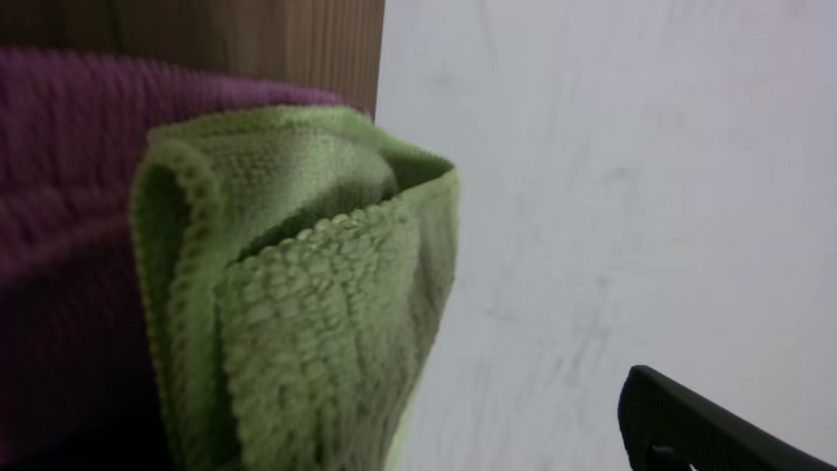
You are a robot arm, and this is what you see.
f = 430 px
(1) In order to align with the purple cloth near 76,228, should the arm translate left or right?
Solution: Easy: left.
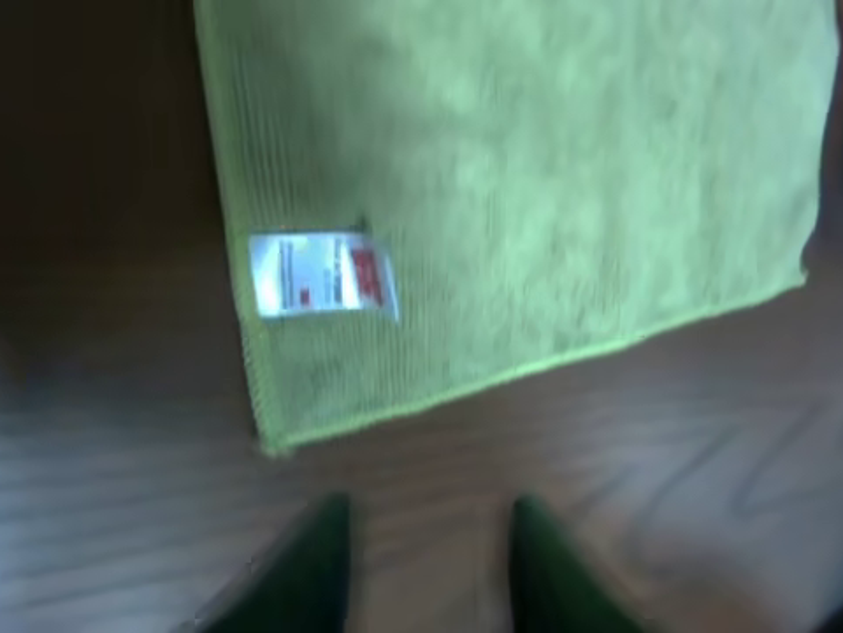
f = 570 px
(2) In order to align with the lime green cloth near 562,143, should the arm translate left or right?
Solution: Easy: right.
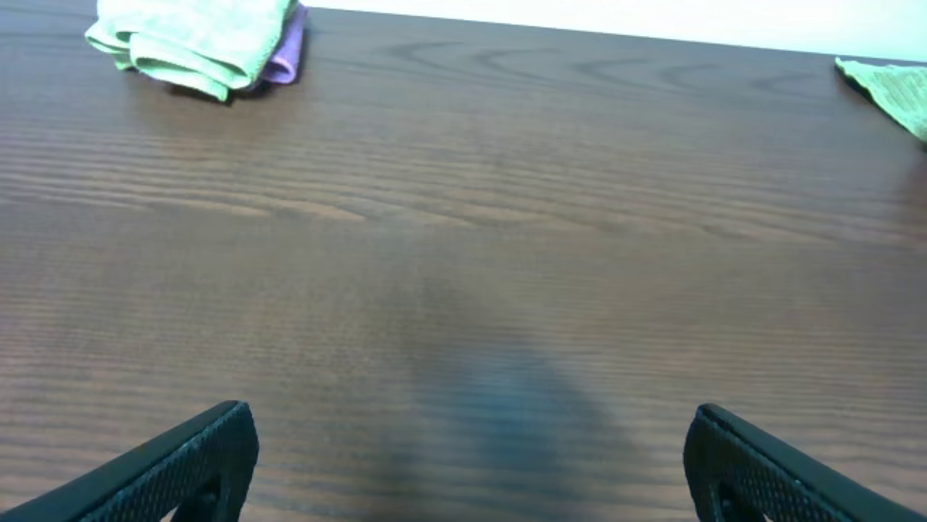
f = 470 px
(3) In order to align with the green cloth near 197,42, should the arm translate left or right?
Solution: Easy: left.
